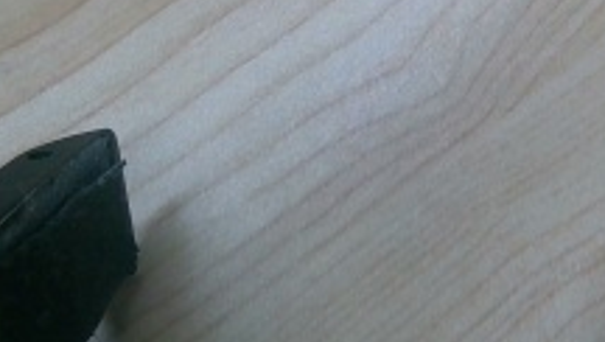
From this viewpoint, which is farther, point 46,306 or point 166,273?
point 166,273

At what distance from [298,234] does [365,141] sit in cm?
2.0

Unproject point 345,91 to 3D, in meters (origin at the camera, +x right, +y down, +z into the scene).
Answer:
(0.008, -0.014, 0.108)

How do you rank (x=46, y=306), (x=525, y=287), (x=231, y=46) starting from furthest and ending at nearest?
(x=231, y=46) → (x=525, y=287) → (x=46, y=306)

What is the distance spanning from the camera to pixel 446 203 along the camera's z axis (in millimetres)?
98

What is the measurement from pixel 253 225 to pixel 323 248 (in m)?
0.012

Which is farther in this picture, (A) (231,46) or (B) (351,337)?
(A) (231,46)

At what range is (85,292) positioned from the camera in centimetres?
7.7

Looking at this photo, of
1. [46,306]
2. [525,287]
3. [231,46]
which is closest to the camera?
[46,306]

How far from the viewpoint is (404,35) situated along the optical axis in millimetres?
111

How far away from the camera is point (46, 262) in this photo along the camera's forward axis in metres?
0.070

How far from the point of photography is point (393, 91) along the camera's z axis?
0.352 ft

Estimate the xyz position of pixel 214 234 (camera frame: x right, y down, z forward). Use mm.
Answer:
(-14, 10, 101)

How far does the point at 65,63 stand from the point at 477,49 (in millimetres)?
75

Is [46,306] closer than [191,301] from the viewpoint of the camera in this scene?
Yes

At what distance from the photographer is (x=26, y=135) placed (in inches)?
4.41

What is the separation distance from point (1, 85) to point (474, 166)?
0.281 feet

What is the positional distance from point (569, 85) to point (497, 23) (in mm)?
18

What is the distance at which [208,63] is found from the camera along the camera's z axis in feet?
0.373

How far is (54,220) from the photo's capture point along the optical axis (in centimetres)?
7.1

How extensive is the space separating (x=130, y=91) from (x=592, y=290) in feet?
0.280

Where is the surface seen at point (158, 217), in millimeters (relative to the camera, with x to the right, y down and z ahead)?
(-23, 8, 103)

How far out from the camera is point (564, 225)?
0.094m
